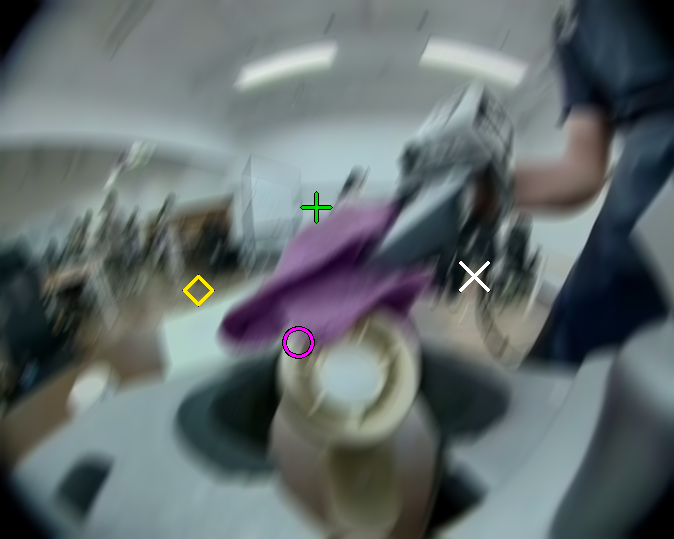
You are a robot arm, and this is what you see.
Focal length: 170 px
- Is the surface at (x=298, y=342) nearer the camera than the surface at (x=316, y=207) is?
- yes
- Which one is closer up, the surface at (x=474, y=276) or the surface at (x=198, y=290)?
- The surface at (x=198, y=290) is closest.
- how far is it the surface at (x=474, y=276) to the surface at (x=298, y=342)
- About 367 centimeters.
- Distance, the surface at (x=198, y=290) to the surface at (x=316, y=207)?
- It's about 244 centimeters.
